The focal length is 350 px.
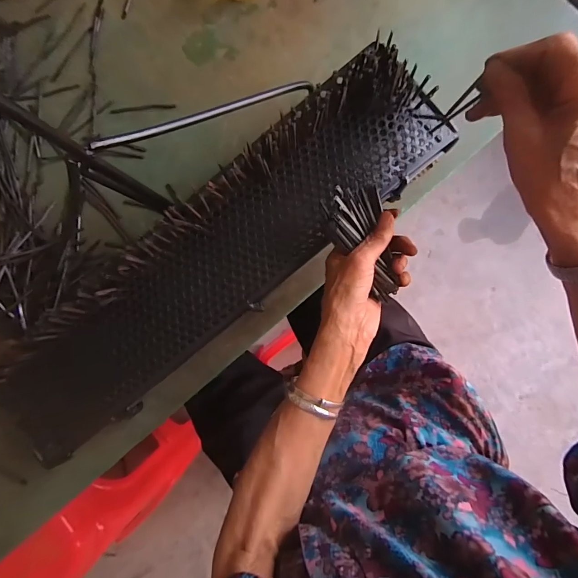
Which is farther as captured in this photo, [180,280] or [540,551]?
[180,280]

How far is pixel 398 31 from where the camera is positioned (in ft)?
1.542

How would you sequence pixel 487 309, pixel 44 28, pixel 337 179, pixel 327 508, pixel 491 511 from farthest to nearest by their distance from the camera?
1. pixel 487 309
2. pixel 44 28
3. pixel 337 179
4. pixel 327 508
5. pixel 491 511

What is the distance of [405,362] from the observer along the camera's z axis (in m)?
0.483

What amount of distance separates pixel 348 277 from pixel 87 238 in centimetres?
38.7

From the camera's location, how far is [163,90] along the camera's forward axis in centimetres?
47.5

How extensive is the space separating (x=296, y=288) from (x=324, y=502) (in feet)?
0.791

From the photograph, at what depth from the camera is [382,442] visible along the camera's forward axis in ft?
1.274

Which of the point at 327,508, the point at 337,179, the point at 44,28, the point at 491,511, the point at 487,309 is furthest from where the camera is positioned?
the point at 487,309

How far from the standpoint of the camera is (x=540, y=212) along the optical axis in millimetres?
278

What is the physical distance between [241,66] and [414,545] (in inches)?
22.23

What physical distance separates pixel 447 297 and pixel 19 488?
108.9cm

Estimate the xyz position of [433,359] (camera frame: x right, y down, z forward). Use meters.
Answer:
(0.189, 0.092, 0.468)

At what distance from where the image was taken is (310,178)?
0.390 metres

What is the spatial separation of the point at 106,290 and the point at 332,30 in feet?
1.478

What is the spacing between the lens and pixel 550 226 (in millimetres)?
280

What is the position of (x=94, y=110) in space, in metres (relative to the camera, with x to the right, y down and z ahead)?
(-0.280, -0.257, 0.482)

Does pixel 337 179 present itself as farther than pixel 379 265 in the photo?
Yes

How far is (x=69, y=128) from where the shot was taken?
478 mm

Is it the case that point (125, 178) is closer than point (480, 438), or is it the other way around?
point (125, 178)

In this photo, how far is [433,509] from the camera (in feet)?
0.911

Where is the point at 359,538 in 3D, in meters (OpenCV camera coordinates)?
(0.055, 0.197, 0.286)

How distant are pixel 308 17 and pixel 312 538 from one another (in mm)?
607
